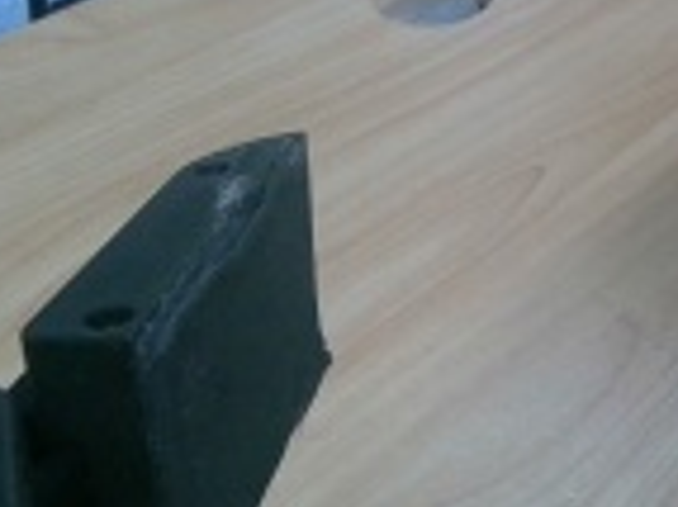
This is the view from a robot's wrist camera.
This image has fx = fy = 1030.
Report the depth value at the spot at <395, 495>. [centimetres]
25.5 cm.
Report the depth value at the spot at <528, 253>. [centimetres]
30.1 cm.
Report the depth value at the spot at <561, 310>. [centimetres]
28.5 cm.
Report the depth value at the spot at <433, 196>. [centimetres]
32.2 cm.
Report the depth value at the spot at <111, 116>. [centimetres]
36.8 cm.
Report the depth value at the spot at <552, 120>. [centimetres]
33.9 cm.
